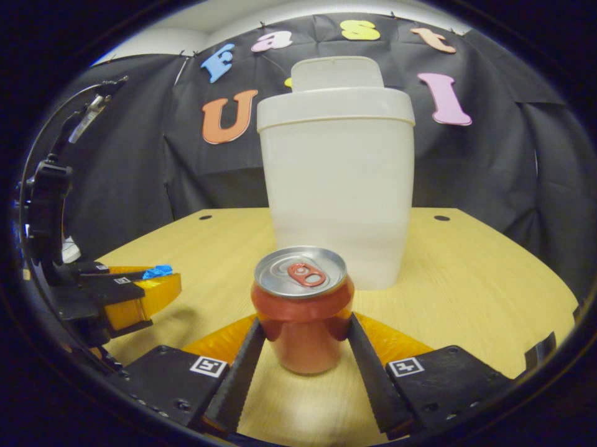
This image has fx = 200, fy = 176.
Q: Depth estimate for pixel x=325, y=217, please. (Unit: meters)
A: 0.245 m
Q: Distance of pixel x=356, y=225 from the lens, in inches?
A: 9.3 in
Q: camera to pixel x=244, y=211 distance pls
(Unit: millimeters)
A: 778 mm
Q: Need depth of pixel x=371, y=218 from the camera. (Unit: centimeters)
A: 22.7 cm
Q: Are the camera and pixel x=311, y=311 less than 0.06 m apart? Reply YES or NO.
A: NO
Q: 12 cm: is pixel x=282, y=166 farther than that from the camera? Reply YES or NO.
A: YES
